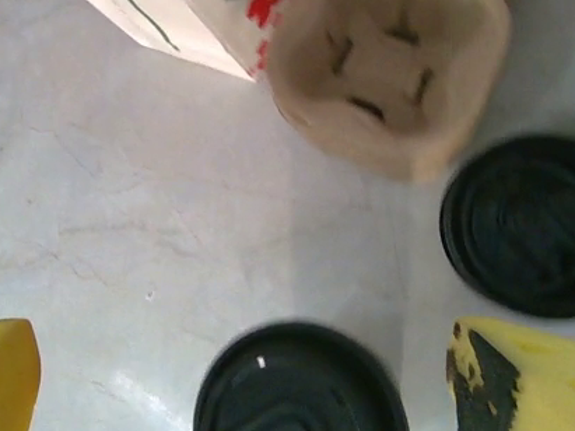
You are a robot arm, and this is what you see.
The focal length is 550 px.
My fingers vs the black lid near x=544, y=224: how far apart, left to right?
A) right by 156 mm
B) left by 156 mm
A
From the tips of the fingers, how far forward along the approach axis is the black lid near x=544, y=224?
A) 162 mm
B) 263 mm
A
